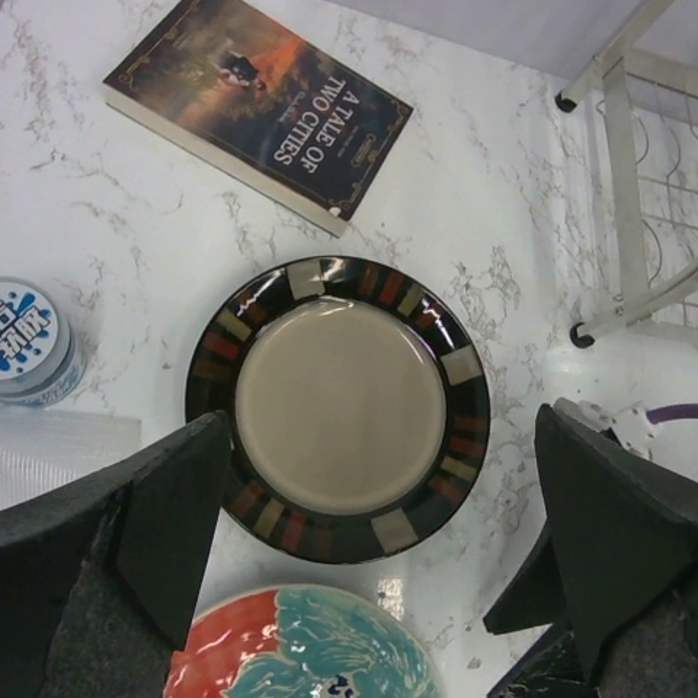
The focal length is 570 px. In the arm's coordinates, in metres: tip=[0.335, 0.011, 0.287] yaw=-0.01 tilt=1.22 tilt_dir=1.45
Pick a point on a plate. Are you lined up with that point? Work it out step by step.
Plate: pixel (343, 374)
Where the gripper would land if lowered vertically: (275, 499)
Error right in the picture ≈ 0.046 m
Error up in the picture ≈ 0.092 m
Picture right, in the arm's axes = (cos(yaw), sin(yaw)) = (cos(-0.01), sin(-0.01)) = (1.000, -0.010)
Picture up, in the arm's axes = (-sin(yaw), cos(yaw)) = (0.010, 1.000)
Move = error right × picture right + error up × picture up = 0.046 × (1.000, -0.010) + 0.092 × (0.010, 1.000) = (0.047, 0.092) m
Goal = tip + move = (0.335, 0.011) + (0.047, 0.092) = (0.382, 0.103) m
Length of the move = √(0.047² + 0.092²) = 0.103 m
Lined up (within 0.02 m)? 0.103 ≥ 0.02, so no
